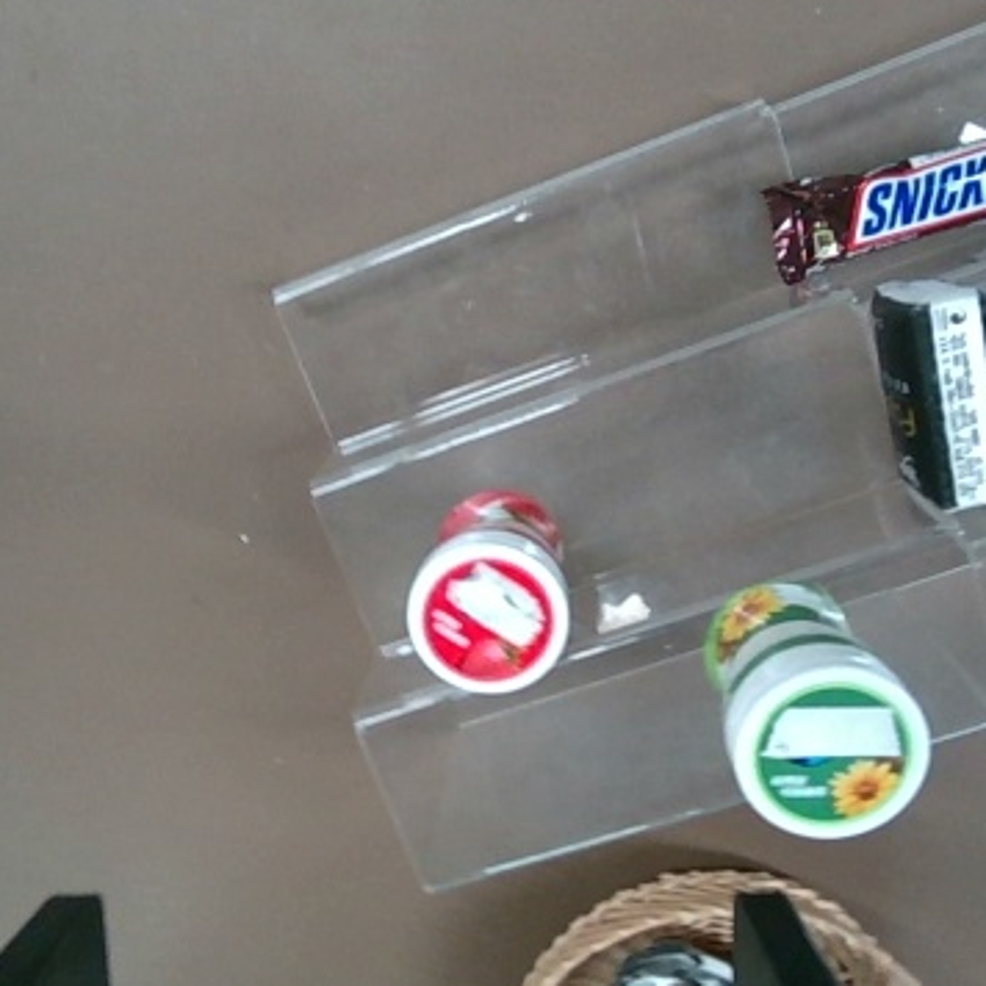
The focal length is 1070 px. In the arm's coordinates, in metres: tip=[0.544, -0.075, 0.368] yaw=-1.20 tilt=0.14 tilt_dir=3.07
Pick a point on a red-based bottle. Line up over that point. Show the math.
Red-based bottle: at (491, 610)
Going straight down, the gripper lands at: (504, 531)
Offset right in the image: about -0.004 m
Offset up in the image: about -0.025 m
Image right, in the arm's axes = (cos(yaw), sin(yaw)) = (cos(-1.20), sin(-1.20)) = (0.362, -0.932)
Image up, in the arm's axes = (-sin(yaw), cos(yaw)) = (0.932, 0.362)
Move = offset right * image right + offset up * image up = -0.004 * (0.362, -0.932) + (-0.025) * (0.932, 0.362) = (-0.025, -0.005) m
Goal = tip + move = (0.544, -0.075) + (-0.025, -0.005) = (0.519, -0.080) m
Length of the move = sqrt((-0.025)^2 + (-0.005)^2) = 0.025 m
Lined up before moving (within 0.02 m)? 0.025 >= 0.02, so no
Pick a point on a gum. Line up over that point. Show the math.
Gum: at (823, 729)
Going straight down, the gripper lands at: (504, 531)
Offset right in the image: about 0.093 m
Offset up in the image: about -0.039 m
Image right, in the arm's axes = (cos(yaw), sin(yaw)) = (cos(-1.20), sin(-1.20)) = (0.362, -0.932)
Image up, in the arm's axes = (-sin(yaw), cos(yaw)) = (0.932, 0.362)
Move = offset right * image right + offset up * image up = 0.093 * (0.362, -0.932) + (-0.039) * (0.932, 0.362) = (-0.003, -0.101) m
Goal = tip + move = (0.544, -0.075) + (-0.003, -0.101) = (0.541, -0.176) m
Length of the move = sqrt((-0.003)^2 + (-0.101)^2) = 0.101 m
Lined up before moving (within 0.02 m)? 0.101 >= 0.02, so no
